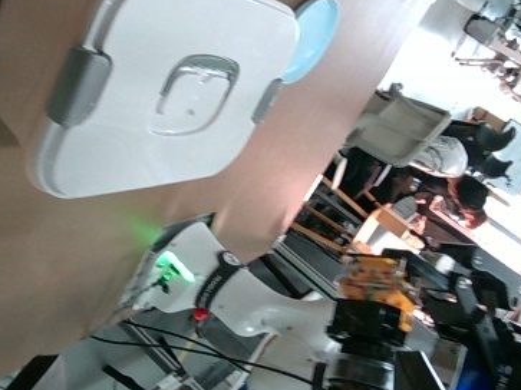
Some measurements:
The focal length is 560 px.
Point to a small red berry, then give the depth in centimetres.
I can't find the small red berry in this picture.
Given the wrist camera frame, should the end effector be moved up or down to point directly at the box @ <157, 76>?
Up.
